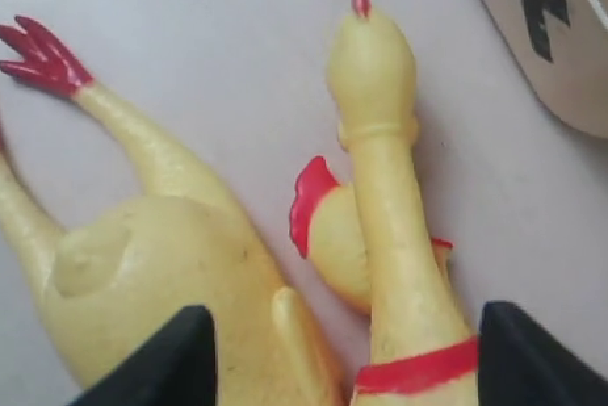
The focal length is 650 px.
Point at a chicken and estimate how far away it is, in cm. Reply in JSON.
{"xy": [180, 245], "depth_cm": 22.6}
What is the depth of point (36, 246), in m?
0.272
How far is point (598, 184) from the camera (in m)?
0.310
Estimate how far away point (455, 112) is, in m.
0.309
